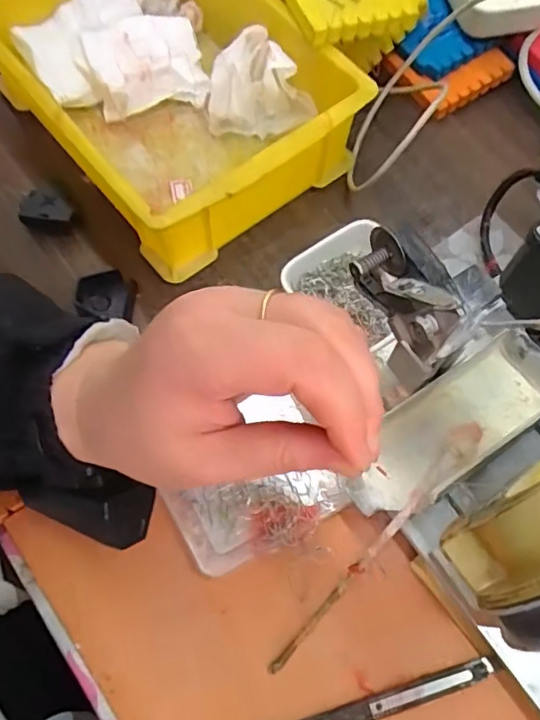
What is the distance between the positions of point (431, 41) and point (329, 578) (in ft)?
1.31

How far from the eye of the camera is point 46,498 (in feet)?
0.93

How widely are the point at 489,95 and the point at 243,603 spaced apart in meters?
0.43

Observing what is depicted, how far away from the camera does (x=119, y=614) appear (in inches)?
12.16

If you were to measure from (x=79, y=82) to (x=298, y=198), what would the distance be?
0.606 feet

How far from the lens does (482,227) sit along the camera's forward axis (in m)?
0.41

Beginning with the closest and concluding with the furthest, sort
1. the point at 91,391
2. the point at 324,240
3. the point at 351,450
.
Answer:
the point at 351,450, the point at 91,391, the point at 324,240

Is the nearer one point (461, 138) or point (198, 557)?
point (198, 557)

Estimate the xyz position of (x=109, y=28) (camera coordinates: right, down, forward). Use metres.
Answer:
(-0.115, -0.237, 0.425)

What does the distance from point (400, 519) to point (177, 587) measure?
0.426 feet

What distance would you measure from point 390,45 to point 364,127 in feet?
0.24

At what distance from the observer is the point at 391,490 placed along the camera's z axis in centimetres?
31.4

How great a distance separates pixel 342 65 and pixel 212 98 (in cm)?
11.0

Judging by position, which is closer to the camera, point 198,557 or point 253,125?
point 198,557

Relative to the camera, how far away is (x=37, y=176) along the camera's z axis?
0.43 m

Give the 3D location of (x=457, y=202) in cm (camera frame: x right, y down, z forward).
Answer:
(14.5, -12.0, 43.5)

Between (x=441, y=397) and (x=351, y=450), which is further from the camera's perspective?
(x=441, y=397)

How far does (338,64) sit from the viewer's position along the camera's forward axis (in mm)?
387

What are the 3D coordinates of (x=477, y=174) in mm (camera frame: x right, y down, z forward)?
(161, -142, 438)

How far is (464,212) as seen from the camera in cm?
43.3

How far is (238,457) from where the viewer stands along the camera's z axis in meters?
0.20

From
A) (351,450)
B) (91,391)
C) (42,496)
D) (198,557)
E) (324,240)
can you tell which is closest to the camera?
(351,450)

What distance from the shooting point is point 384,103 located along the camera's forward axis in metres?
0.45
